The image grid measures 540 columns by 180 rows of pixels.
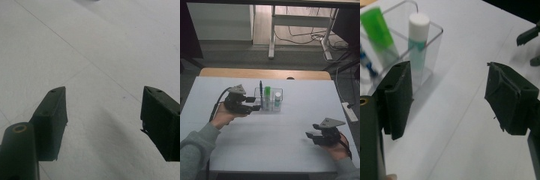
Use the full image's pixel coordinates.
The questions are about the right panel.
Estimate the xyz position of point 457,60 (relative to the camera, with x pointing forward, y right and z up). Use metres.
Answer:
(0.309, 0.014, 0.056)

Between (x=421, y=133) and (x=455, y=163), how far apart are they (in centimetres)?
5.7

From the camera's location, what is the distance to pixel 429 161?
19.7 centimetres

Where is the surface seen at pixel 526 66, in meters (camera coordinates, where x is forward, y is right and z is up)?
(0.344, 0.155, 0.048)

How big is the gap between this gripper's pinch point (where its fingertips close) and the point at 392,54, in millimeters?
77

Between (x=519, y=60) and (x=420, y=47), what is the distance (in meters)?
0.25

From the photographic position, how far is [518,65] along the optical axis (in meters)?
0.34

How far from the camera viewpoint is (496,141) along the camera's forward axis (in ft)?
0.76

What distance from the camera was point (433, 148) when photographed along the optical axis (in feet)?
0.68

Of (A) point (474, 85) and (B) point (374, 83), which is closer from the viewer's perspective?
(B) point (374, 83)

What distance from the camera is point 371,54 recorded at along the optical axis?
175 mm

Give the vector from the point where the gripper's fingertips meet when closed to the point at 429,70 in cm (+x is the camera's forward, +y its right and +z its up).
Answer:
(14.4, -3.0, 2.5)

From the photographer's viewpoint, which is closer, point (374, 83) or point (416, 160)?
point (374, 83)

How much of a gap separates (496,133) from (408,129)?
12.6cm

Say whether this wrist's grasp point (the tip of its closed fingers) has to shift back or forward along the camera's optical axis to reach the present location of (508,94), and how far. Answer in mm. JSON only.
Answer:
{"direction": "back", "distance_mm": 18}

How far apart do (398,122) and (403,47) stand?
0.14 m

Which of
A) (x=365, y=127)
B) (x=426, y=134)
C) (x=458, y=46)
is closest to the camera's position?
(x=365, y=127)

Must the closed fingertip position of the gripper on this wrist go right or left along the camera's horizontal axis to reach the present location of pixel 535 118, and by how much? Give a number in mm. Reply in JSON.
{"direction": "right", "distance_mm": 44}

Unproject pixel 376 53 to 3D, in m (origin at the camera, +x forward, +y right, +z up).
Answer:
(0.168, -0.078, 0.039)

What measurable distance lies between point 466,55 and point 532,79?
13.6 centimetres

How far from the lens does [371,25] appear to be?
0.15 m

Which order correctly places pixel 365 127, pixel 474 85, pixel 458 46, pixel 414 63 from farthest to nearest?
pixel 458 46 → pixel 474 85 → pixel 414 63 → pixel 365 127

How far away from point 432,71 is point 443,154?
0.13 meters

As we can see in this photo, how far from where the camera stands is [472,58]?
0.32 m

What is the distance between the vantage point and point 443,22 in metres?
0.37

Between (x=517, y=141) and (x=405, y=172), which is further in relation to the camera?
(x=517, y=141)

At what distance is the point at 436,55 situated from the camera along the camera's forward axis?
237mm
